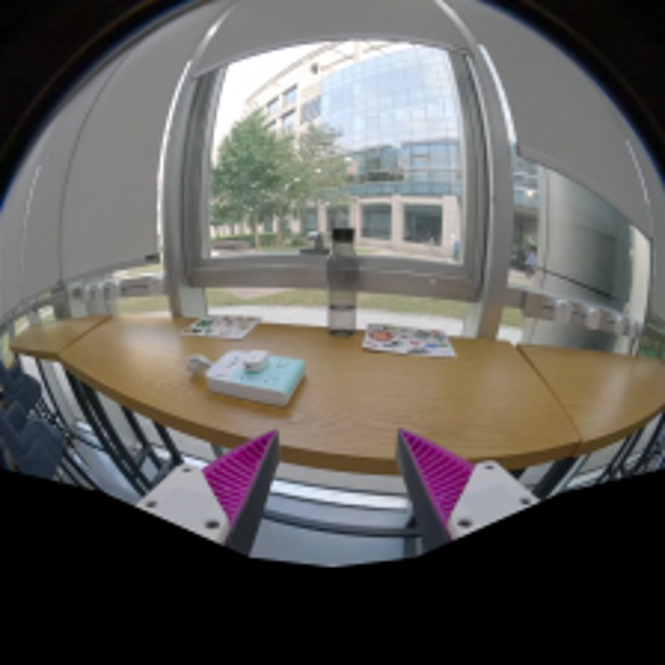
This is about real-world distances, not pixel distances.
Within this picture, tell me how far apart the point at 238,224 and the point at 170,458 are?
1263 mm

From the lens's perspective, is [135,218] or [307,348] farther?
[135,218]

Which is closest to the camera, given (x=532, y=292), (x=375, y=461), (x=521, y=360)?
(x=375, y=461)

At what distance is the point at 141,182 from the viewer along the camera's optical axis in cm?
59.1

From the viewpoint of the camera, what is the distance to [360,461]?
0.297 metres

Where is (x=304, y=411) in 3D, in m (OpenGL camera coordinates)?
(-0.043, -0.119, -0.375)

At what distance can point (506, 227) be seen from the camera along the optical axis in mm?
497

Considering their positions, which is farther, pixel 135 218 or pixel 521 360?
pixel 135 218

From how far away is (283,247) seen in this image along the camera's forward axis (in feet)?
2.444

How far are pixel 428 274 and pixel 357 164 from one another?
0.363m

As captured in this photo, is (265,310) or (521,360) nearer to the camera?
(521,360)

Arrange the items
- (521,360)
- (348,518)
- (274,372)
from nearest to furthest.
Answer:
(274,372) < (521,360) < (348,518)

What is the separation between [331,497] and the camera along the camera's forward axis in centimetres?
117.2

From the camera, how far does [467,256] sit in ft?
2.023

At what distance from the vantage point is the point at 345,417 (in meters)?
0.363

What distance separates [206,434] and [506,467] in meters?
0.446

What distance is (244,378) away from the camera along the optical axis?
396 millimetres

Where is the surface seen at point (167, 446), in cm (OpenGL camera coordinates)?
(-83.7, -58.3, -101.7)

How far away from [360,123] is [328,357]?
646 millimetres

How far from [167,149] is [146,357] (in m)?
0.666

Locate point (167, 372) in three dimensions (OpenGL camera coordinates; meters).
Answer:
(-0.343, -0.085, -0.455)

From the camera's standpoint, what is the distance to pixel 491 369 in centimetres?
47.3

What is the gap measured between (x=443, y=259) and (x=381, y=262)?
183 millimetres
